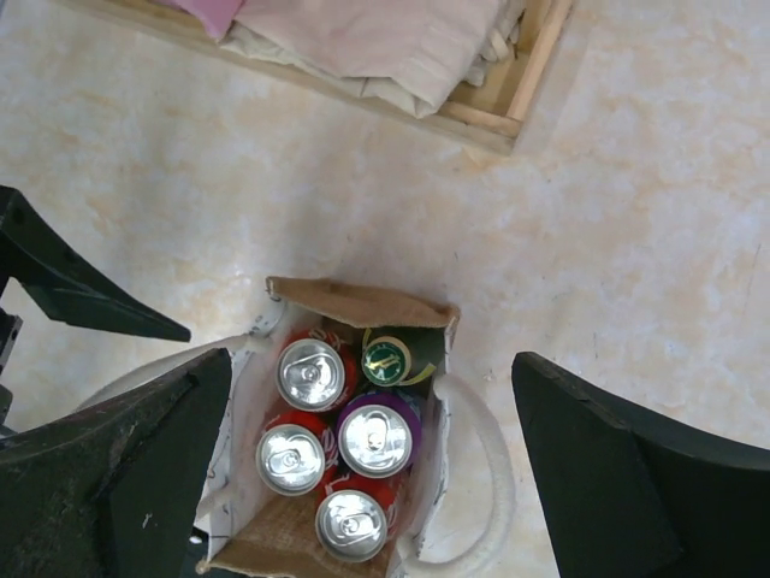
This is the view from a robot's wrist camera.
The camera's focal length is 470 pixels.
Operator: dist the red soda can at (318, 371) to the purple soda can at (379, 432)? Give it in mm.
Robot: 63 millimetres
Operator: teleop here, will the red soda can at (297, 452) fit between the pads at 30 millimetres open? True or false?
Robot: False
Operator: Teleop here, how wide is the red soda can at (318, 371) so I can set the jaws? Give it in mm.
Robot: 59 millimetres
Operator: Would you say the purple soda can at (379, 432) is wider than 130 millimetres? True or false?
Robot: False
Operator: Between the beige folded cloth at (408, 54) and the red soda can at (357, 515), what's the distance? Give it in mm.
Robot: 348 millimetres
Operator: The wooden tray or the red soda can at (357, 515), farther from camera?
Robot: The wooden tray
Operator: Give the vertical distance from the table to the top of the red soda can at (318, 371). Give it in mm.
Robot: 118 millimetres
